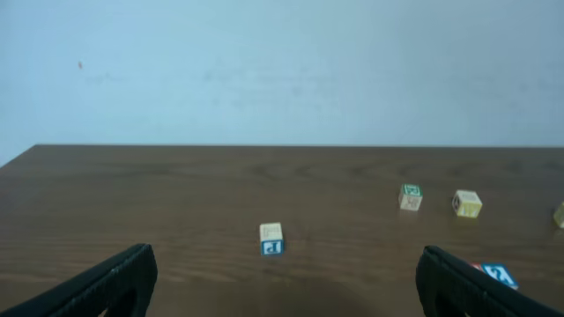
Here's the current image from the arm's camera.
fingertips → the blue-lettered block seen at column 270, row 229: 30.9 cm.
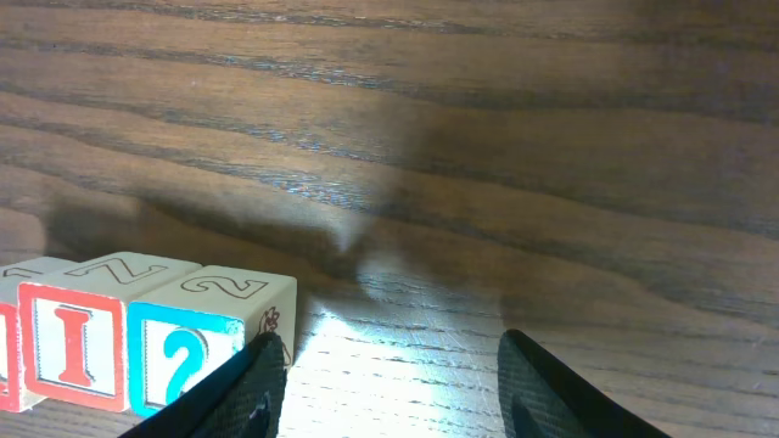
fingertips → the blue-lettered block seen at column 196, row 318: 4.4 cm.
